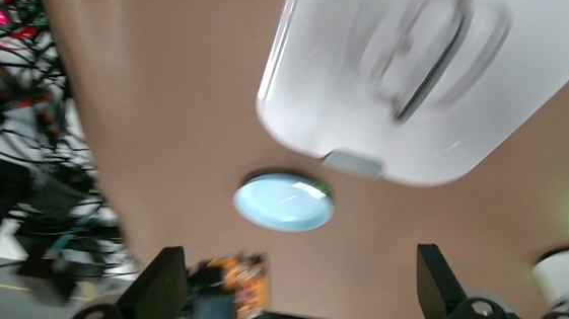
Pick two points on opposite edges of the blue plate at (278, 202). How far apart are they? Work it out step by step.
Actual size ≈ 19.3 cm
Opposite edges: (234, 202), (332, 202)
Apparent size = 332 − 234 = 98 px
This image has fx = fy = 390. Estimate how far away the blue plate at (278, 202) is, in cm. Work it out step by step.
Depth = focal length × actual size / apparent size = 390 × 19.3 / 98 = 76.8 cm
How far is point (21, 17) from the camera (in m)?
0.530
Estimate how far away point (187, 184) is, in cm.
77.5
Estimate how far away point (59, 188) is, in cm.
84.3
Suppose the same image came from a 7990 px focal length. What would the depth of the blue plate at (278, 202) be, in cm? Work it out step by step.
Depth = focal length × actual size / apparent size = 7990 × 19.3 / 98 = 1573.5 cm
